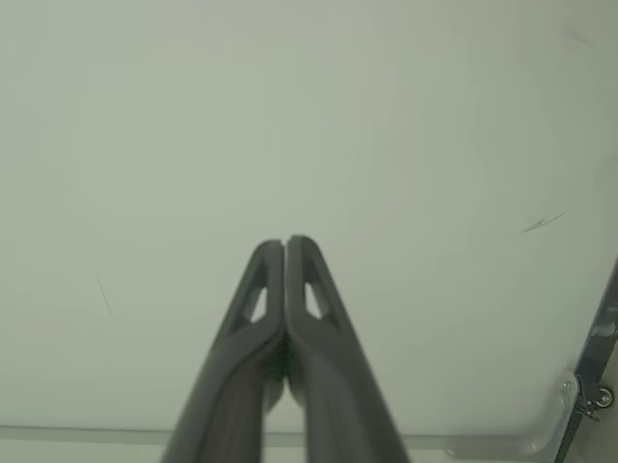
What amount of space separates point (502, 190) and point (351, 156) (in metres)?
0.23

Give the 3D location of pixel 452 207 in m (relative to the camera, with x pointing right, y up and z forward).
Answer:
(0.210, 0.036, 0.797)

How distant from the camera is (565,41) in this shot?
0.68m

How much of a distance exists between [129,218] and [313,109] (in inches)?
12.65

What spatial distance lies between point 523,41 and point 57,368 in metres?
0.92

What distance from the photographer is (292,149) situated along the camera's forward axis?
73.7cm

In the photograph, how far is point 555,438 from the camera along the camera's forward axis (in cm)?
98.9

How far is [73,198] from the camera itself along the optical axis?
754 millimetres

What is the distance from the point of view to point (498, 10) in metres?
0.65

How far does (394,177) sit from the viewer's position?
76.6 cm

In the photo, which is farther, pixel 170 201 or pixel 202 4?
pixel 170 201

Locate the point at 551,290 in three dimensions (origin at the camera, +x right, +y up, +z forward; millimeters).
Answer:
(391, -97, 883)

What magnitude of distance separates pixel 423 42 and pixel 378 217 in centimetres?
25.5

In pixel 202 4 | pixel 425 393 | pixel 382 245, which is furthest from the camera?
pixel 425 393

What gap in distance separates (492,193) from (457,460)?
0.56 metres

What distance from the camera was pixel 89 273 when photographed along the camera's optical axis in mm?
825

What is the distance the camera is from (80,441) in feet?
3.21

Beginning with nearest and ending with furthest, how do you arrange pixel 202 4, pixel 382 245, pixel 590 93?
pixel 202 4 → pixel 590 93 → pixel 382 245

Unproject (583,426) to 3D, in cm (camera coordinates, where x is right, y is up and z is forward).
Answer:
(51.5, -36.8, 102.2)

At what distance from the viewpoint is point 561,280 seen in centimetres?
87.4

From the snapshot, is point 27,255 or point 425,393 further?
point 425,393

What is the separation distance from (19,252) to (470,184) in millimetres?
702
